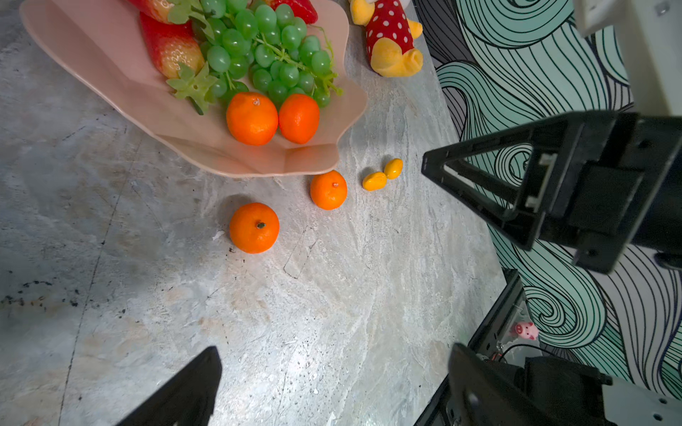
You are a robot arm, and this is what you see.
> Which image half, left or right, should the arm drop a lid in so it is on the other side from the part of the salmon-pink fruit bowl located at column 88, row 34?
right
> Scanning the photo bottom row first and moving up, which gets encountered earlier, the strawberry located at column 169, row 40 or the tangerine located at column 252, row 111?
the tangerine
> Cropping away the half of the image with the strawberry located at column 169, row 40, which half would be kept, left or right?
right
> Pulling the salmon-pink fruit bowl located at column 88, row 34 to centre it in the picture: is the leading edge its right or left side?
right
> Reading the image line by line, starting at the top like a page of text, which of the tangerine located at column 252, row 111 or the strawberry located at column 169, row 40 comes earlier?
the strawberry
